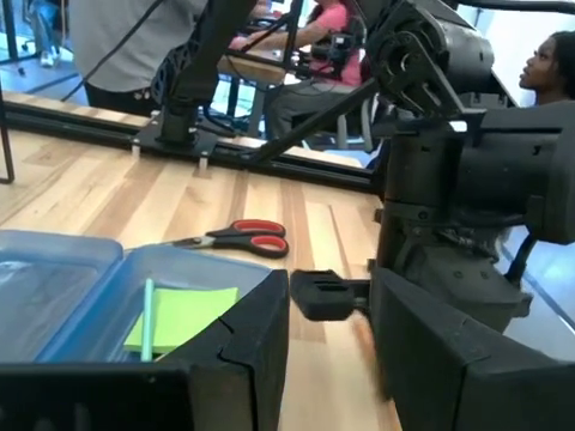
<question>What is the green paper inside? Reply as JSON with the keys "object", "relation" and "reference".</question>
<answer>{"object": "green paper", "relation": "in", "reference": "blue plastic container"}</answer>
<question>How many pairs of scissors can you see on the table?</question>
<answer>One pair</answer>
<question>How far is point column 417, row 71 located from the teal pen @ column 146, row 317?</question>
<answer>10.2 inches.</answer>
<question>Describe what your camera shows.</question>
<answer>A light wooden table holds a bluish plastic container, a pair of scissors and some black robotic equipment, with dark gripper fingers in the foreground. A black rail runs along the back of the table. Several people and more furniture are visible in the room behind it.</answer>
